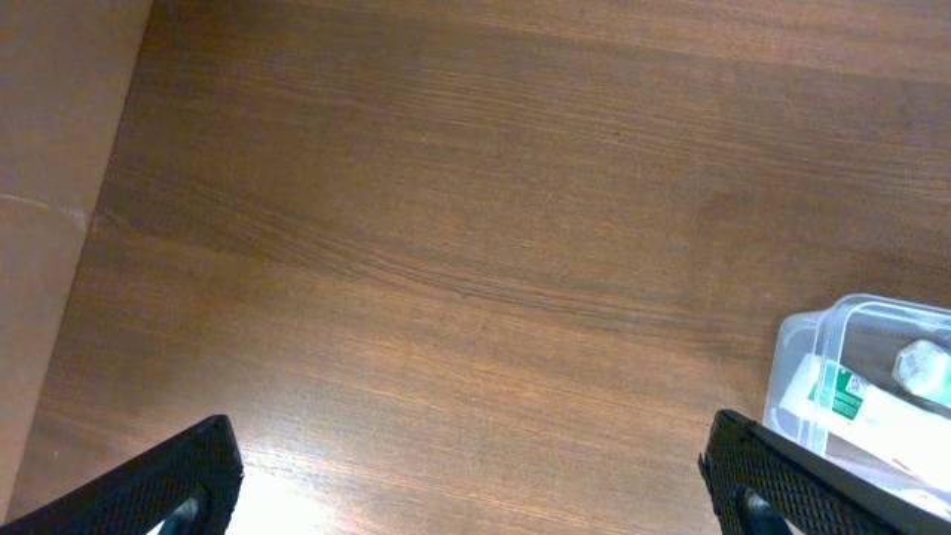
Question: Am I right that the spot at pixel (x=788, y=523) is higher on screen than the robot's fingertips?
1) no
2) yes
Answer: 1

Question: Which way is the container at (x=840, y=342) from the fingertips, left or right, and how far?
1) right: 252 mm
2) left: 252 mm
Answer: 1

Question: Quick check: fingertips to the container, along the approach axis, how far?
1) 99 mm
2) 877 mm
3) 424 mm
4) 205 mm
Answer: 4

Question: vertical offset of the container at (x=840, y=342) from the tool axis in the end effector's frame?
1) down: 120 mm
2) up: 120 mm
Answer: 1

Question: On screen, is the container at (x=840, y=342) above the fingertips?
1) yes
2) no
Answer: 1

